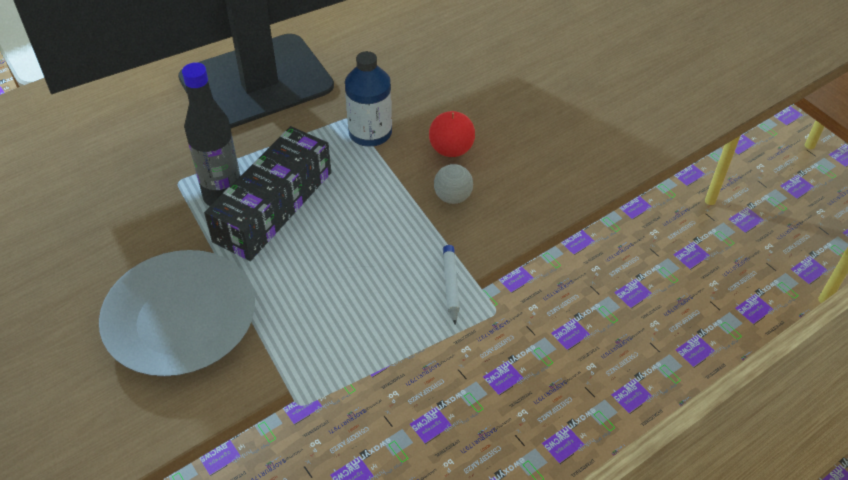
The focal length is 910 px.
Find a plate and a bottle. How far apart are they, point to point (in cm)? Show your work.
Plate: at (176, 312), depth ≈ 119.7 cm
Bottle: at (208, 136), depth ≈ 121.2 cm
Difference in the image plane ≈ 23.5 cm
Depth difference = 121.2 − 119.7 = 1.5 cm
Straight-line distance = √(difference in the image plane² + depth difference²) = √(23.5² + 1.5²) = 23.5 cm
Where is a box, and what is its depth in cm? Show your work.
Position in the image: (268, 193)
Edge pixels: (220, 245), (317, 138)
Size in the image = √((317 − 220)² + (245 − 138)²) = 144 px
Physical size ≈ 20.8 cm
Depth = focal length × physical size ÷ size in the image = 910 × 20.8 ÷ 144 = 131.4 cm
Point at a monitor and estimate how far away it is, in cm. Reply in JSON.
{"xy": [178, 27], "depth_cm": 134.8}
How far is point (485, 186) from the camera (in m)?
1.352
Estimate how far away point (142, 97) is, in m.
1.472
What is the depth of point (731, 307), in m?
2.163
